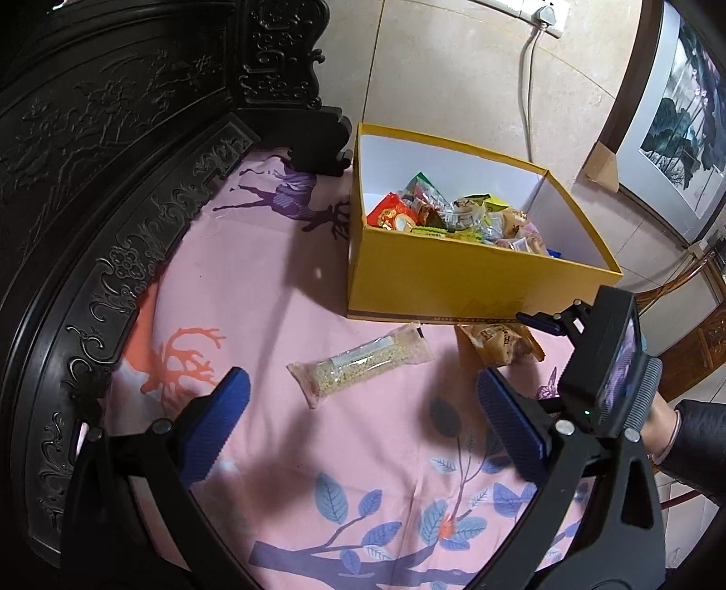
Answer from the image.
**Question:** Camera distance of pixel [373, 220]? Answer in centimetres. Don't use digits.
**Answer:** thirty centimetres

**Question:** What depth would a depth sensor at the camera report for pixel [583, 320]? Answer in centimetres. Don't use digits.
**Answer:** twenty centimetres

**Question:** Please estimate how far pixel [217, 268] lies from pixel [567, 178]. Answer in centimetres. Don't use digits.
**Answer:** sixty-seven centimetres

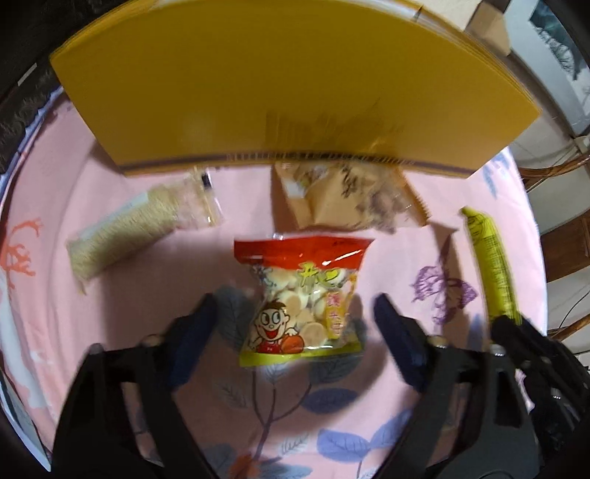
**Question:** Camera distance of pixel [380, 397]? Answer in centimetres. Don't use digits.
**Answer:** eleven centimetres

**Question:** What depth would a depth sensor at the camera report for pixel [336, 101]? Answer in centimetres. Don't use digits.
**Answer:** ten centimetres

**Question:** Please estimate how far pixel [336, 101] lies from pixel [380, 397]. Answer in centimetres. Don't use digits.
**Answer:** eighteen centimetres

